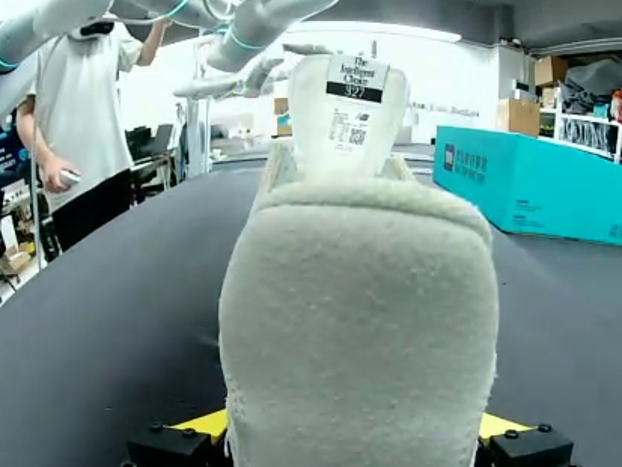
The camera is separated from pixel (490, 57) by 387.3 centimeters.
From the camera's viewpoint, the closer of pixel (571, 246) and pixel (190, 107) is pixel (571, 246).
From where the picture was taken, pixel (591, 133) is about 230.5 centimeters away.
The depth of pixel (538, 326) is 18.6 centimeters.
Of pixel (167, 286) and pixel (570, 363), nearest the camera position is pixel (570, 363).
